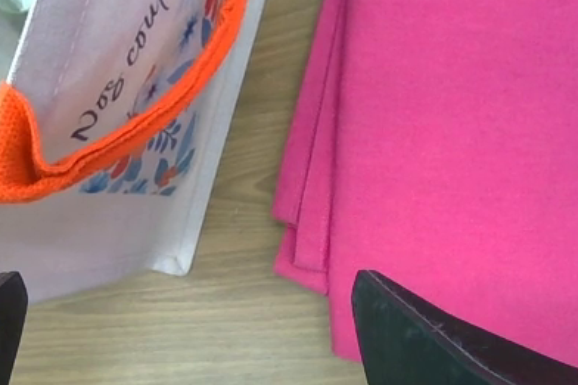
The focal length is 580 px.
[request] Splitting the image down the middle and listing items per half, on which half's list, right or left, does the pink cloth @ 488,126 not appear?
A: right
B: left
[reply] B
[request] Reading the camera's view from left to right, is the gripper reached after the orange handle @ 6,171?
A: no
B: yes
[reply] B
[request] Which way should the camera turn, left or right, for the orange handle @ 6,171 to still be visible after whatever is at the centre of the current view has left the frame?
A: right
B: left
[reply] B
